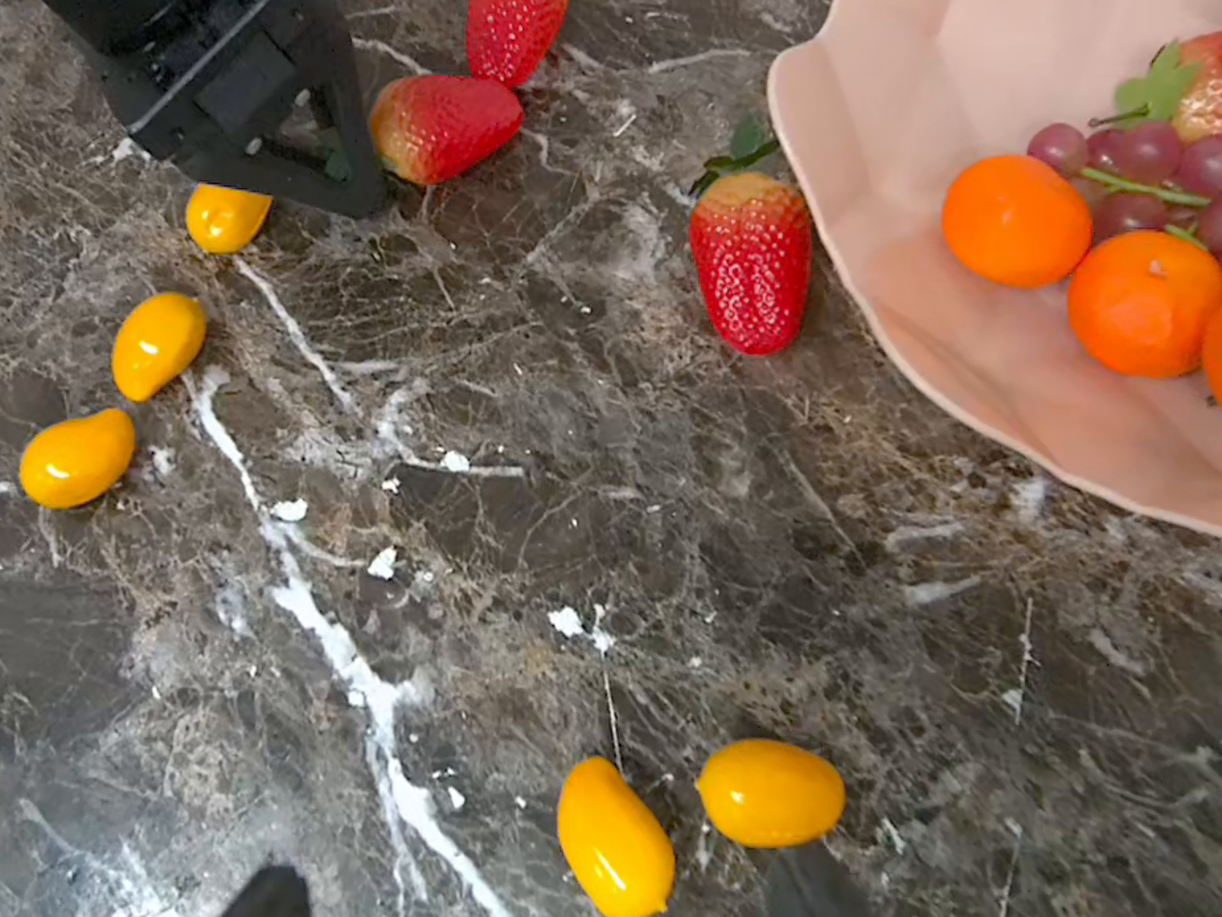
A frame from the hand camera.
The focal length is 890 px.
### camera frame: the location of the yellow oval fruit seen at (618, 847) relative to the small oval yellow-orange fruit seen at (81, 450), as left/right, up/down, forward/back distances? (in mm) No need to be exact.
right: 176 millimetres, down: 93 millimetres, back: 69 millimetres

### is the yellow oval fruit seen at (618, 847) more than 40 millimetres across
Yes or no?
no

